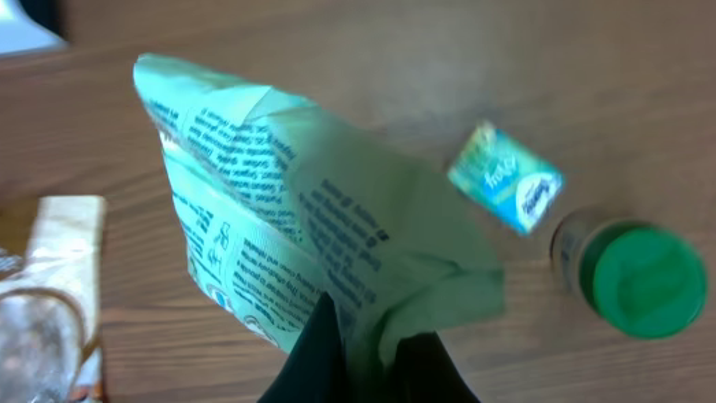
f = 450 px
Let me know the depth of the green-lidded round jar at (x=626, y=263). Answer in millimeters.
257 millimeters.
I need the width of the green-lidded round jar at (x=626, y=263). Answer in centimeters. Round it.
6 centimeters.
